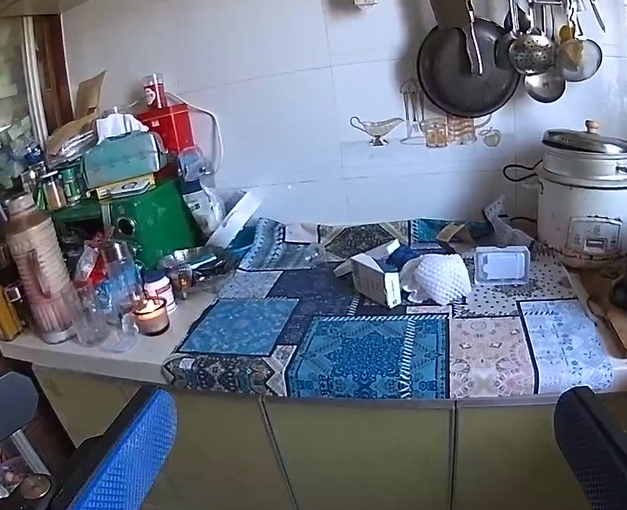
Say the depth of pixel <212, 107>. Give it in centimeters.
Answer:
I'd estimate 112.9 centimeters.
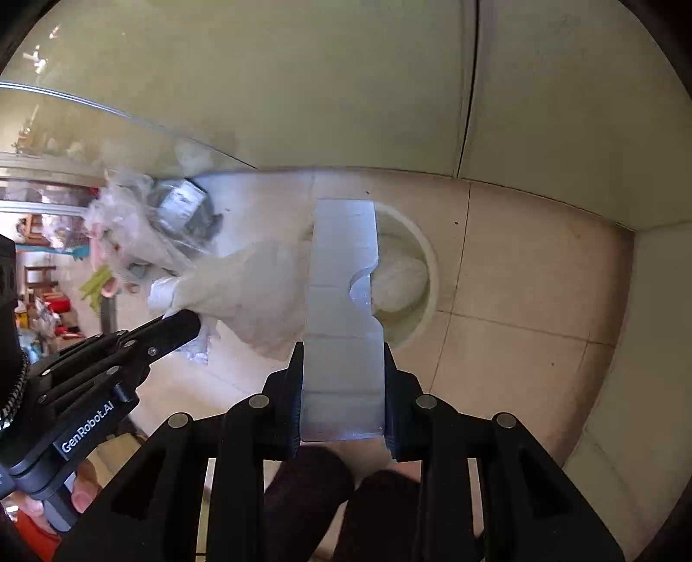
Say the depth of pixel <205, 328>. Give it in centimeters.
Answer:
I'd estimate 18.0 centimeters.
